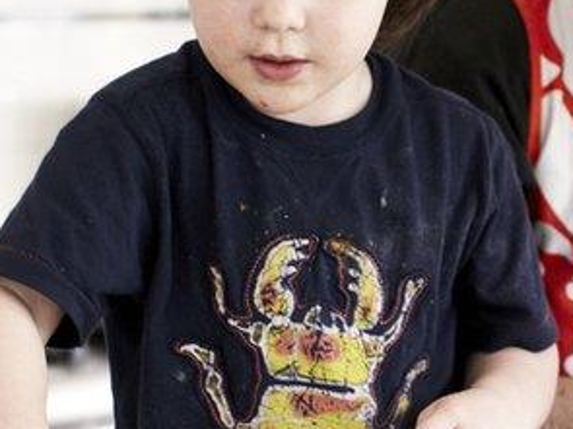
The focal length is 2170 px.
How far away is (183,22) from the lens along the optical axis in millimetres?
3140

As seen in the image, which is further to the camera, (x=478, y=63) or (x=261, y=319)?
(x=478, y=63)

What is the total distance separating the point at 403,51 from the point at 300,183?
35cm

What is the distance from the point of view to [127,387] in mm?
1446

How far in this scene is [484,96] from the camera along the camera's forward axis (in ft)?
5.44

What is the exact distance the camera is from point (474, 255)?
4.78ft

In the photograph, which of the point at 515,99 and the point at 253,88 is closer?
the point at 253,88

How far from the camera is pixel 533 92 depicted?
1677mm

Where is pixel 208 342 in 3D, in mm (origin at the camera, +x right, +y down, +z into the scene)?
(-49, 81, 1386)

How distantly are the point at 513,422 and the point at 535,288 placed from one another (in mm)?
108

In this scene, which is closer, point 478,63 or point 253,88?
point 253,88

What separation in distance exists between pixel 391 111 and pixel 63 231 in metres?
0.24

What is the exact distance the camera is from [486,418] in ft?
4.57

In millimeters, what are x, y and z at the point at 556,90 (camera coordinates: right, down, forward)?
(209, -97, 1684)

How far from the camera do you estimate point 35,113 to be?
9.86 ft

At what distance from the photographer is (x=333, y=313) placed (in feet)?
4.58

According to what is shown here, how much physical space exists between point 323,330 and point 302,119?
0.45 ft

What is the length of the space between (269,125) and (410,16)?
16 centimetres

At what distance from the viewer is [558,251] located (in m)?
1.67

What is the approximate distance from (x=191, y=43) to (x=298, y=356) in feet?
0.73

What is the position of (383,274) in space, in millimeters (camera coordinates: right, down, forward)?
(63, 39, 1408)
